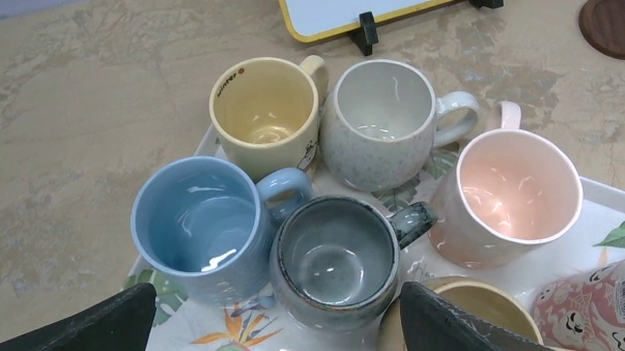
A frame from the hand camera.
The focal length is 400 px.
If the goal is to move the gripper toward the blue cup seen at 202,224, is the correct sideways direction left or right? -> left
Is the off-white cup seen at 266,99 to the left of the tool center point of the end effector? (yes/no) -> yes
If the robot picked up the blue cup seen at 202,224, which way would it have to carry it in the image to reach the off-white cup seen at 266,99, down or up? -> up
